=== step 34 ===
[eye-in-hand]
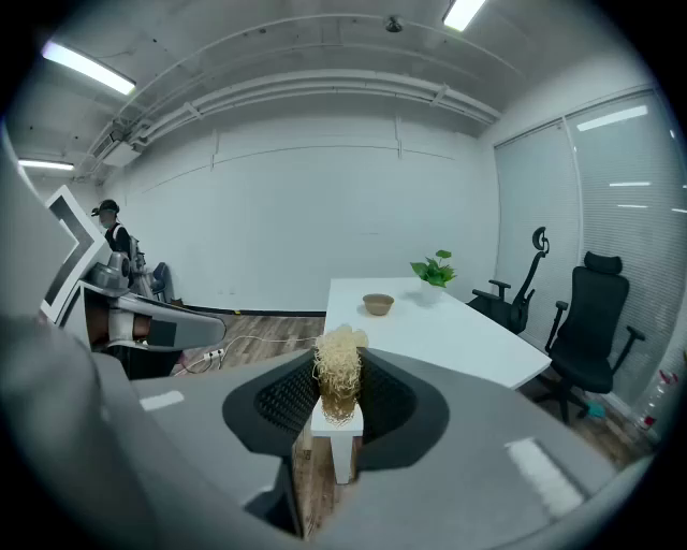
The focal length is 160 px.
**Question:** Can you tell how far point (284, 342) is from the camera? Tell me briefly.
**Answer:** Approximately 5.0ft.

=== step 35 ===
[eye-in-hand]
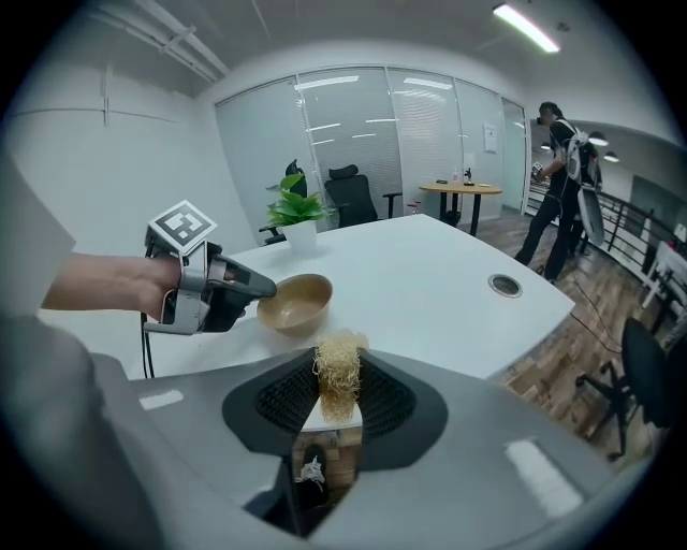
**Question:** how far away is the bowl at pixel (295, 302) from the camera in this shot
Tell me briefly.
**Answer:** 0.9ft or so.

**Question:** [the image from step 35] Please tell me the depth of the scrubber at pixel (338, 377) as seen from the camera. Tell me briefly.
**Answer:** Depth: 0.3ft.

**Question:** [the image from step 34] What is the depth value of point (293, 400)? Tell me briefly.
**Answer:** Depth: 0.2ft.

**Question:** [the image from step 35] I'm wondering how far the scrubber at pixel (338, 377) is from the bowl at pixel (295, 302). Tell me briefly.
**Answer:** It comes to 0.7ft.

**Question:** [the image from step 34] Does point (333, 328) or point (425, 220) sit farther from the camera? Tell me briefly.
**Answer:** Farther: point (425, 220)

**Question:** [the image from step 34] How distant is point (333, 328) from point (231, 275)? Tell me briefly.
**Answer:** 6.5ft

